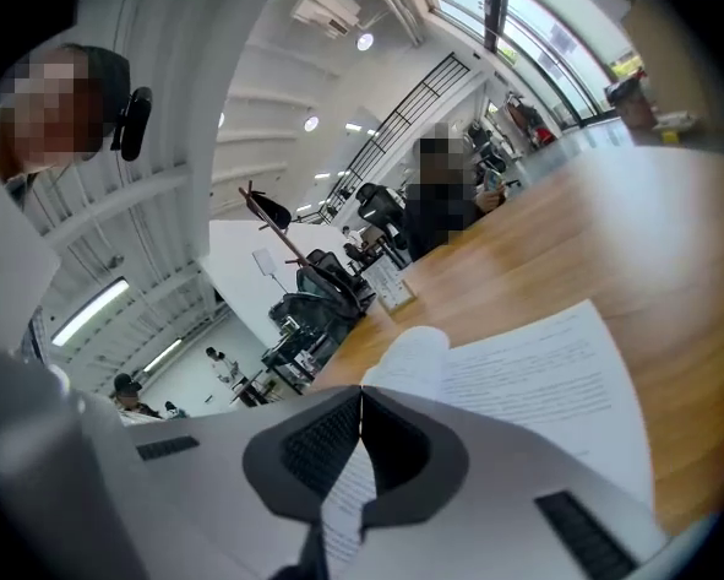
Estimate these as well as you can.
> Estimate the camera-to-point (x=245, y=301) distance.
About 9.4 feet from the camera.
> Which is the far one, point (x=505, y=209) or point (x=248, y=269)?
Point (x=248, y=269) is further away.
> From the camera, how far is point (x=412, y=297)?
About 1.6 feet.
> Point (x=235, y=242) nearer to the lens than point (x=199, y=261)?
No.
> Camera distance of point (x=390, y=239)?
I'd estimate 7.0 feet.
